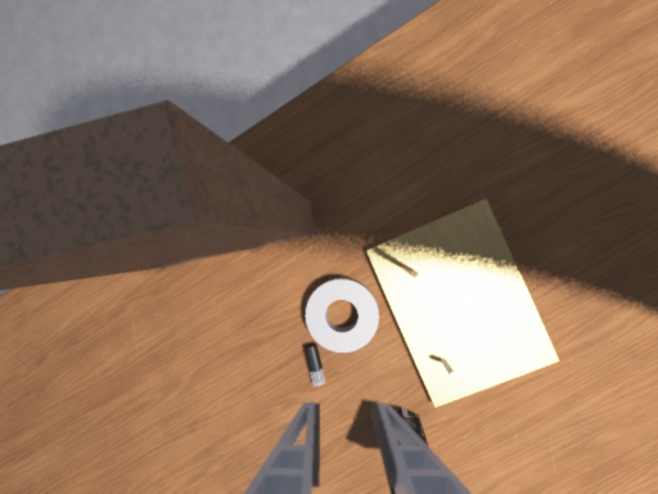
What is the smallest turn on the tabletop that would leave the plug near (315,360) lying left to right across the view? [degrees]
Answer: 76°
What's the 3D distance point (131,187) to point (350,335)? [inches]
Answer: 10.4 inches
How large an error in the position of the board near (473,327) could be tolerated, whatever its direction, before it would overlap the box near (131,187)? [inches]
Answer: 2.1 inches
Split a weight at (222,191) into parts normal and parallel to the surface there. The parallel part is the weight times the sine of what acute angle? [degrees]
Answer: 90°
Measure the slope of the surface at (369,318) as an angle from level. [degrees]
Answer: 0°
